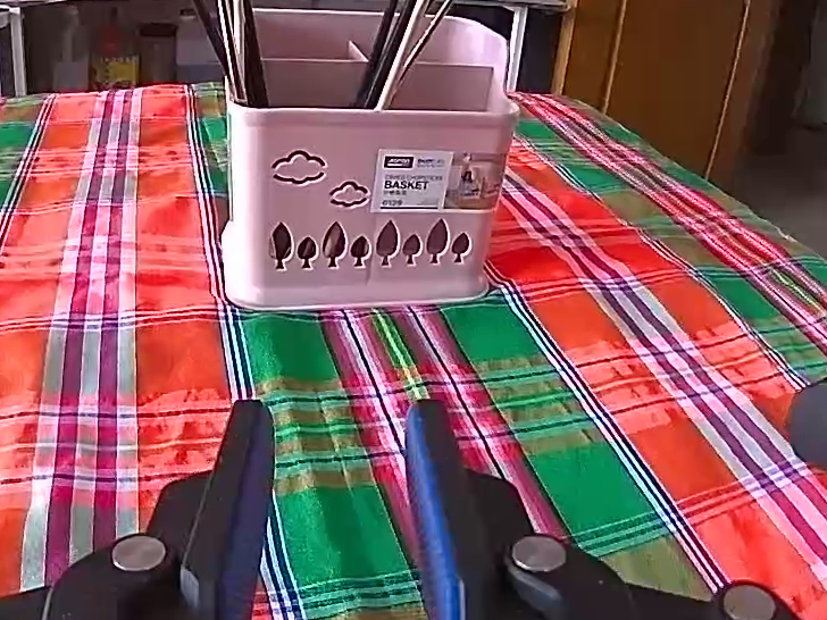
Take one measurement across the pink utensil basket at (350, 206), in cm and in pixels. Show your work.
Physical size: about 14.0 cm
Edge pixels: (230, 157), (503, 168)
Apparent size = sqrt((503 - 230)^2 + (168 - 157)^2) = 273 px
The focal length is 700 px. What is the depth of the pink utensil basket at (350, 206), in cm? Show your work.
Depth = focal length * physical size / apparent size = 700 * 14.0 / 273 = 35.9 cm
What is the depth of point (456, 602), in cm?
7.4
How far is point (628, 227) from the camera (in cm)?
48.4
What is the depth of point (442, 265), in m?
0.382
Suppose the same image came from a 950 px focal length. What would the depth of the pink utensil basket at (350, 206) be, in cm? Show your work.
Depth = focal length * physical size / apparent size = 950 * 14.0 / 273 = 48.7 cm
